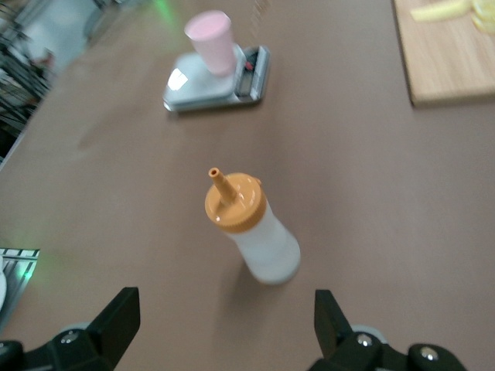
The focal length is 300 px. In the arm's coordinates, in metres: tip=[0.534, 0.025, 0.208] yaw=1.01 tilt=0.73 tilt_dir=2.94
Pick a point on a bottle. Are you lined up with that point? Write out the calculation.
Bottle: pixel (237, 208)
Spot straight below the gripper: (297, 334)
Offset right in the picture ≈ -0.015 m
Offset up in the picture ≈ 0.086 m
Picture right, in the arm's axes = (cos(yaw), sin(yaw)) = (cos(1.01), sin(1.01)) = (0.532, 0.847)
Picture up, in the arm's axes = (-sin(yaw), cos(yaw)) = (-0.847, 0.532)
Move = offset right × picture right + offset up × picture up = -0.015 × (0.532, 0.847) + 0.086 × (-0.847, 0.532) = (-0.081, 0.033) m
New position = tip + move = (0.534, 0.025) + (-0.081, 0.033) = (0.453, 0.058) m
Length of the move = √((-0.081)² + 0.033²) = 0.087 m
Lined up (within 0.02 m)? 0.087 ≥ 0.02, so no
